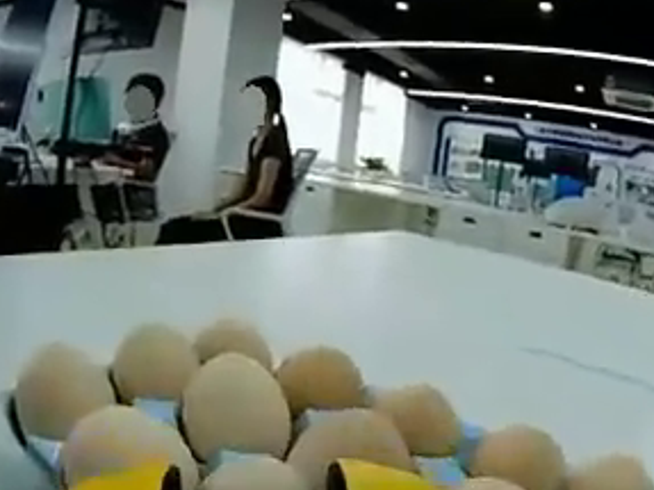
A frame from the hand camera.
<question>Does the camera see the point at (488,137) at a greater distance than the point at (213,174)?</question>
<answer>Yep</answer>
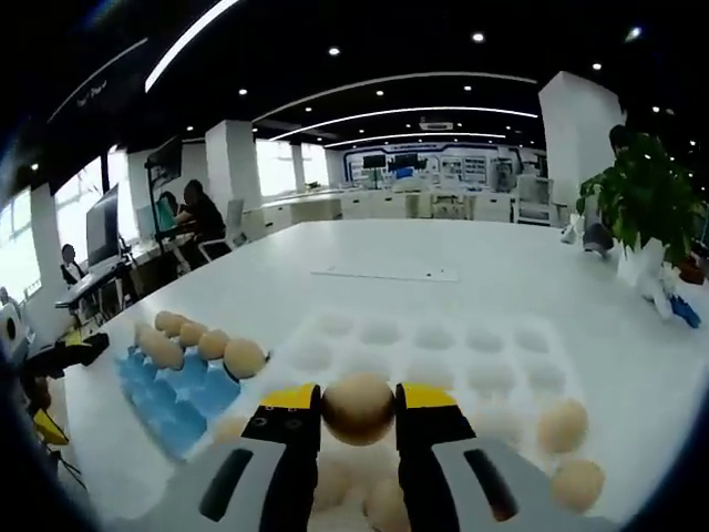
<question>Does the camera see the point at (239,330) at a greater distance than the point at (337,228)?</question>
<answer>Nope</answer>
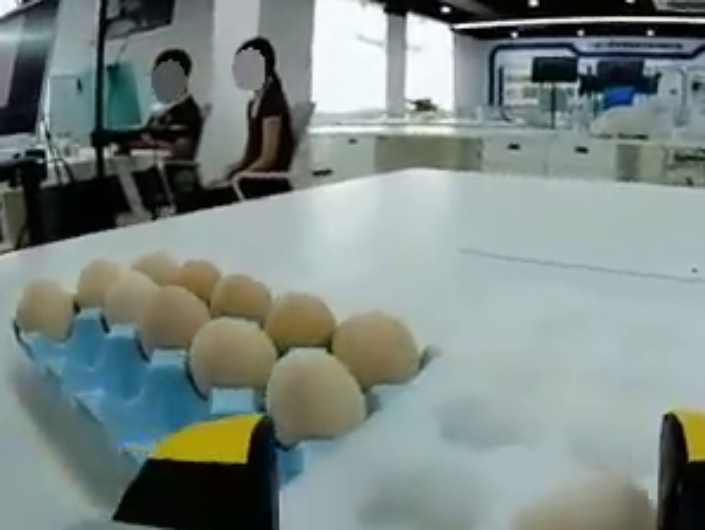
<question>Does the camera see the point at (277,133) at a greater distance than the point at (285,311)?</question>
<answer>Yep</answer>
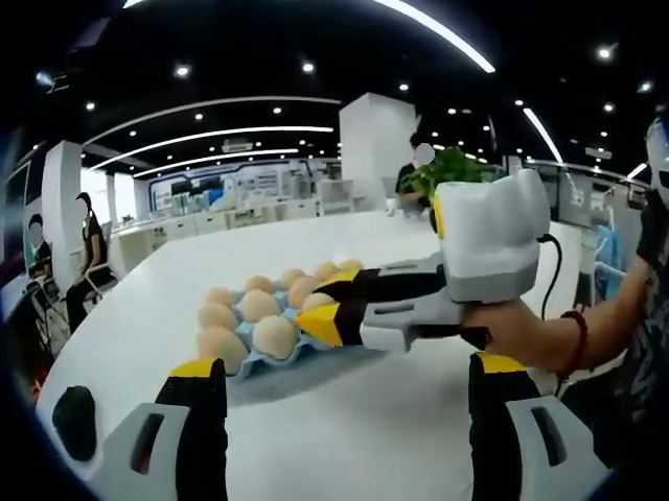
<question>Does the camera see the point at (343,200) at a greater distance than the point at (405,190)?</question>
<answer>Yep</answer>
